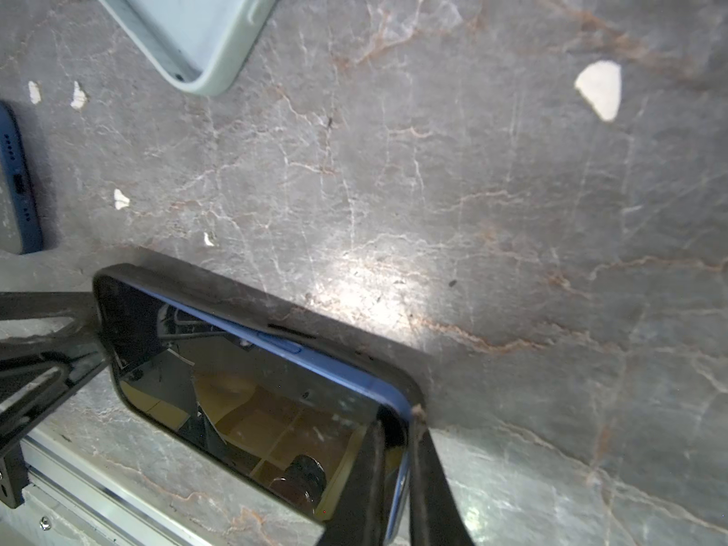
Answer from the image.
Does point <239, 308> or point <645, 105> sit farther from the camera?

point <239, 308>

checking depth order, point <497, 275> or the black phone case at <222, 304> nearer the camera?

point <497, 275>

Which is nearer to the camera, would you say: point <52, 161> or point <458, 179>?

point <458, 179>

Verify: point <244, 189> has smaller depth from the camera than point <597, 463>. (yes/no)

no

Can you measure the black phone case at <222, 304> to point <645, 105>, in meters? Roughly is fine.

0.15

Estimate the true distance between point <239, 308> and point <458, 179>. I need it in meters. Roughly is fine.

0.10

